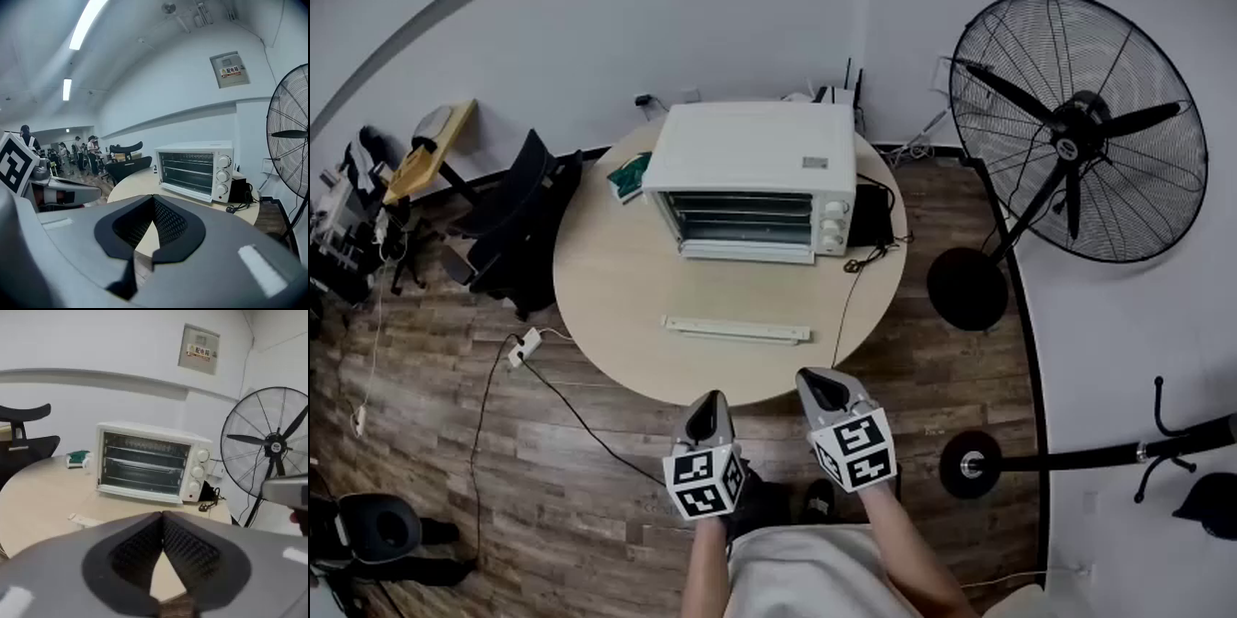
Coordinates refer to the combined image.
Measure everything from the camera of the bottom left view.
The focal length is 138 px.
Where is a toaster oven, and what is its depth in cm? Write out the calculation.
Location: (150, 462)
Edge pixels: (96, 455), (205, 472)
Apparent size = √((205 − 96)² + (472 − 455)²) = 110 px
Physical size ≈ 40.2 cm
Depth = focal length × physical size ÷ apparent size = 138 × 40.2 ÷ 110 = 50.4 cm
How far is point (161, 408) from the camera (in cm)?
153.5
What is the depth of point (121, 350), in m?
1.255
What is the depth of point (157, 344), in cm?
127.7
